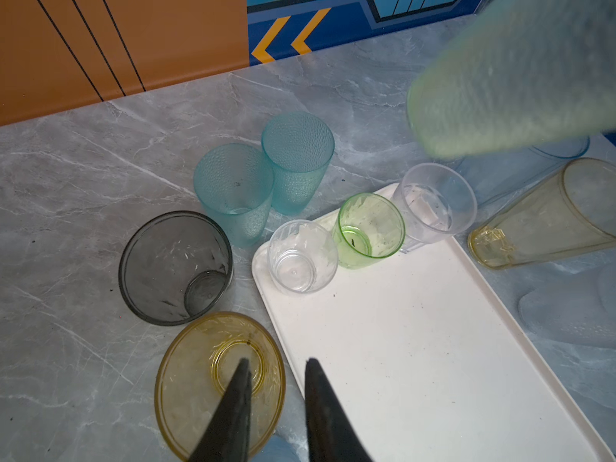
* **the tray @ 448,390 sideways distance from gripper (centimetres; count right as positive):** 20
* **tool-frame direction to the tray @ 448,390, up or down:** down
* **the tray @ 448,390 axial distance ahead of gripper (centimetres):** 12
